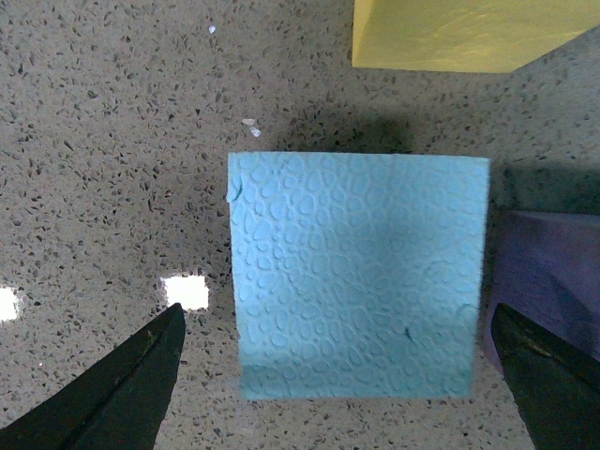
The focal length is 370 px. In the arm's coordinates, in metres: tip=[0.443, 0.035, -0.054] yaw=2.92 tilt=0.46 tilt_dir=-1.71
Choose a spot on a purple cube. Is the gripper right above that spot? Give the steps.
Purple cube: pixel (547, 272)
Spot straight below the gripper: (329, 313)
Error right in the image ≈ 0.061 m
Error up in the image ≈ 0.012 m
Image right, in the arm's axes = (cos(yaw), sin(yaw)) = (cos(2.92), sin(2.92)) = (-0.976, 0.220)
Image up, in the arm's axes = (-sin(yaw), cos(yaw)) = (-0.220, -0.976)
Move = error right × image right + error up × image up = 0.061 × (-0.976, 0.220) + 0.012 × (-0.220, -0.976) = (-0.062, 0.002) m
New position = tip + move = (0.443, 0.035) + (-0.062, 0.002) = (0.381, 0.037) m
Length of the move = √((-0.062)² + 0.002²) = 0.062 m
Lined up (within 0.02 m)? 0.062 ≥ 0.02, so no
